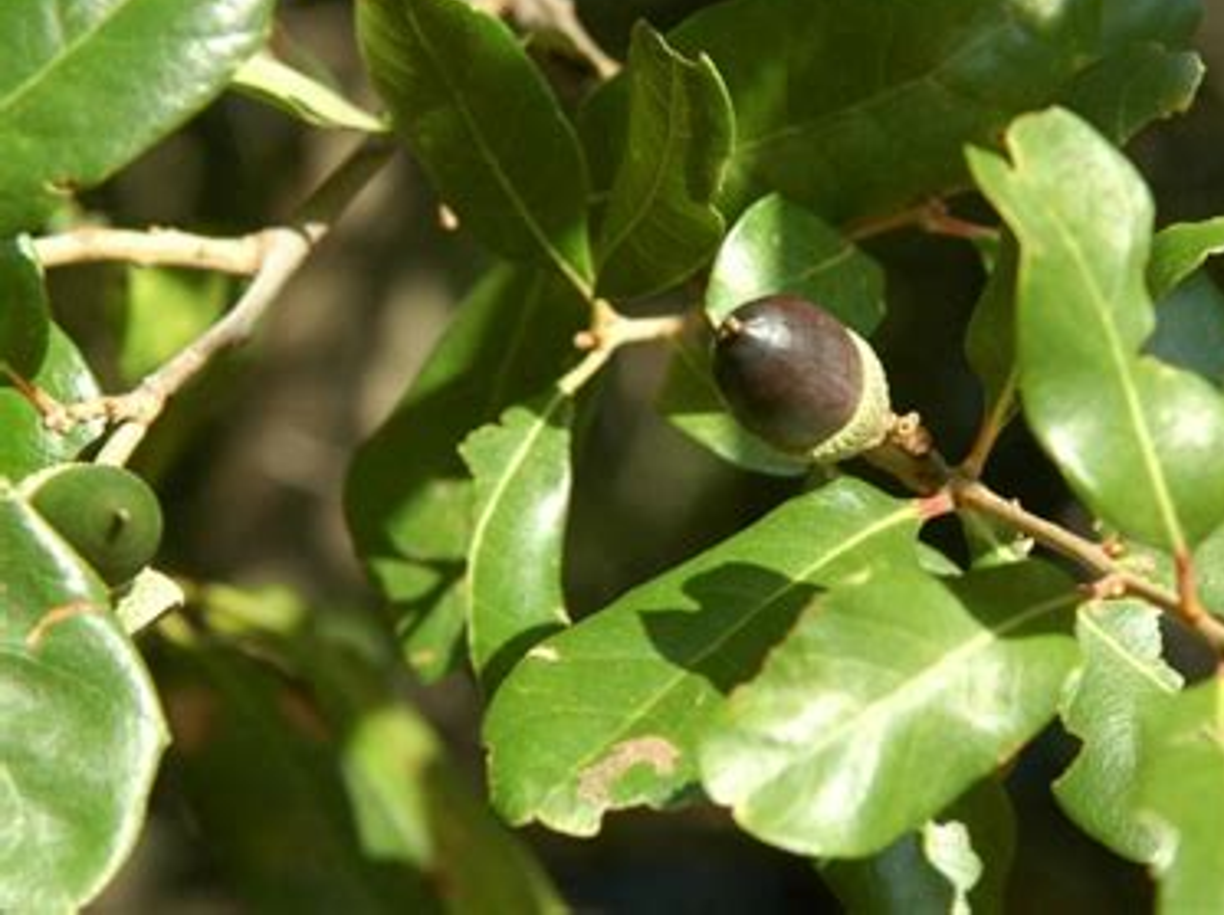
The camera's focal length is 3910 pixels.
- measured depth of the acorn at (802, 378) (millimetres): 340
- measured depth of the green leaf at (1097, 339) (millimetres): 318
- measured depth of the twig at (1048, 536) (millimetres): 346
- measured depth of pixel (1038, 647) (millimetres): 323
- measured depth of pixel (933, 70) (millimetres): 385
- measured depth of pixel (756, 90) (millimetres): 390
